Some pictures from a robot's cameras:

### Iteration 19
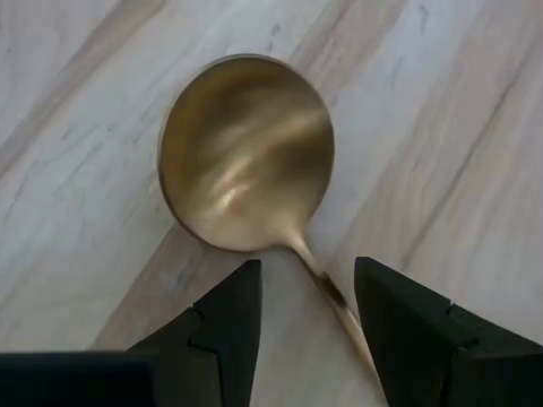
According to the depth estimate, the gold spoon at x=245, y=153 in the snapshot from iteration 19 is 10 cm from the camera.

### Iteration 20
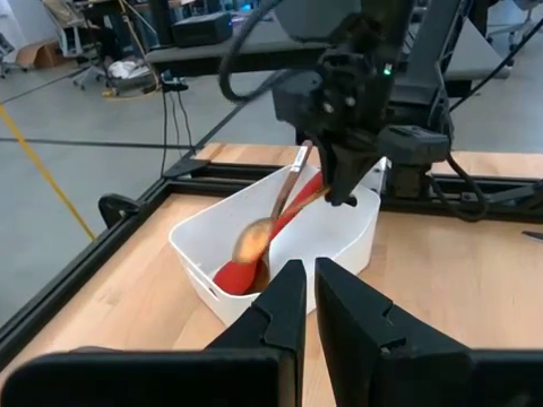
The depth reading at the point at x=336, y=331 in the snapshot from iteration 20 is 8 cm.
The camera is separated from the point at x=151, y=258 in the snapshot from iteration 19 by 10 cm.

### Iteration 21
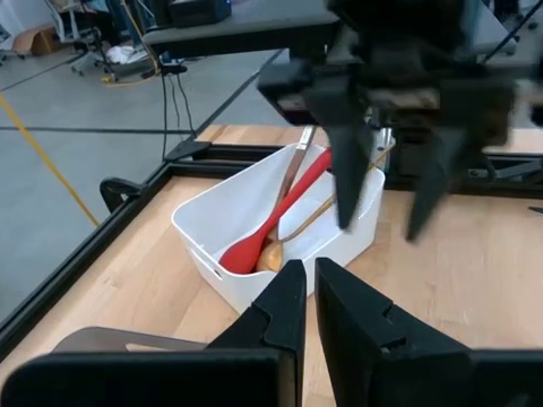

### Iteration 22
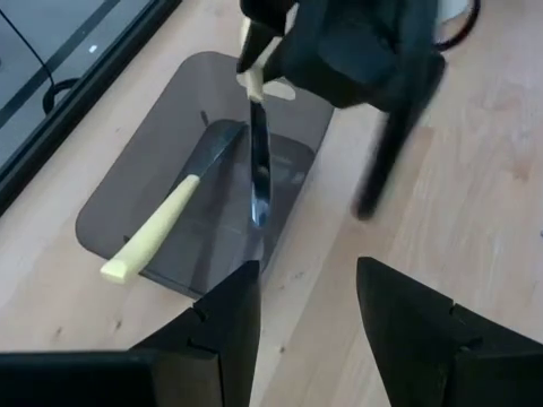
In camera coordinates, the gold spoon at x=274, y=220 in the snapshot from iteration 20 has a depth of 41 cm.
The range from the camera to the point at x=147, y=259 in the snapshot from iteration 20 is 47 cm.
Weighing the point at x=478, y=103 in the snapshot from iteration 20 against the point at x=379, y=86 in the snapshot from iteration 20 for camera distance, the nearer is the point at x=379, y=86 in the snapshot from iteration 20.
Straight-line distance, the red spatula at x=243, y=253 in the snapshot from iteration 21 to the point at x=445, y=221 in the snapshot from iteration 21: 23 cm.
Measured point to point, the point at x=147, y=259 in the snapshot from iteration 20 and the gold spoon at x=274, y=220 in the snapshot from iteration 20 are 18 cm apart.
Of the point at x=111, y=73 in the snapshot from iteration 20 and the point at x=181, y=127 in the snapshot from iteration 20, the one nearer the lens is the point at x=181, y=127 in the snapshot from iteration 20.
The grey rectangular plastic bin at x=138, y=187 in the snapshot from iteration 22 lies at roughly 36 cm from the camera.
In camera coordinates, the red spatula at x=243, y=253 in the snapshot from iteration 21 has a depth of 38 cm.
